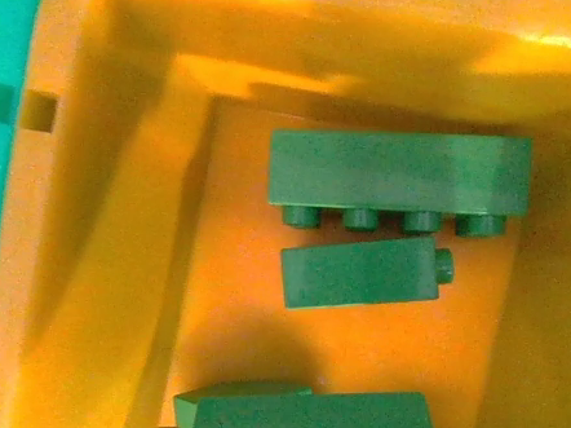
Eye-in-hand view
(1) Tell me the width of the green lego @ (398, 269) in the real world.
Solution: I'd put it at 0.015 m.
(2) How big is the green lego @ (398, 269) along its longest side?
Solution: I make the green lego @ (398, 269) about 0.043 m.
(3) How far into the scene is the green lego @ (398, 269), counting from the camera?
Solution: That's 0.126 m.
(4) How far from the camera would you say the orange-yellow bin is?
Solution: That's 0.133 m.
